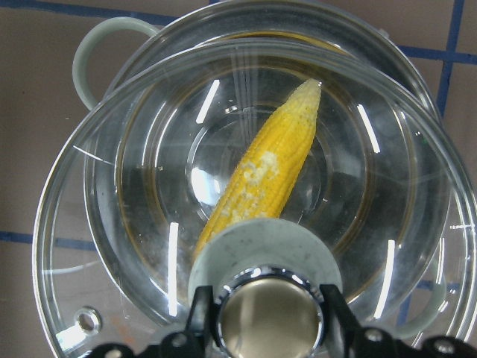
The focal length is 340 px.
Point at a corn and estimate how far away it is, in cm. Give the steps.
Position in the image: (261, 186)
Endpoints: (241, 161), (291, 188)
Apparent size = √((291 − 241)² + (188 − 161)²) = 57 px
True size ≈ 4.5 cm
Distance from the camera = focal length × true size ÷ apparent size = 340 × 4.5 ÷ 57 = 26.8 cm
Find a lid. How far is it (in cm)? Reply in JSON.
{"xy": [380, 199], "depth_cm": 24.0}
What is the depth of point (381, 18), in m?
0.340
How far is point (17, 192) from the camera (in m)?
0.359
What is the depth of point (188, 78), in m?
0.209
